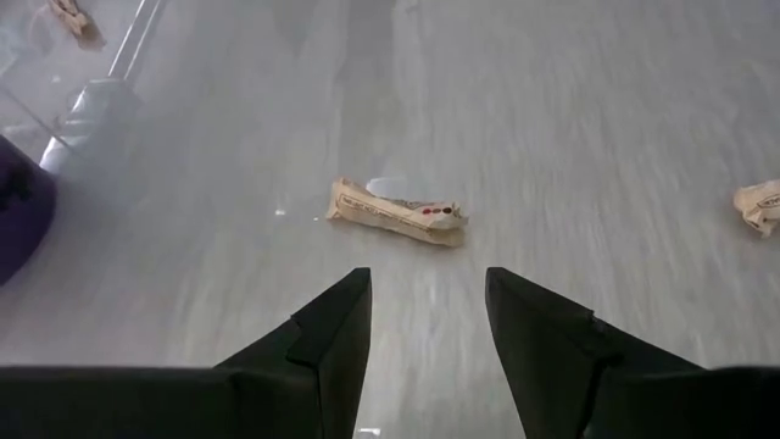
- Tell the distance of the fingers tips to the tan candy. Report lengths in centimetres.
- 9.2 cm
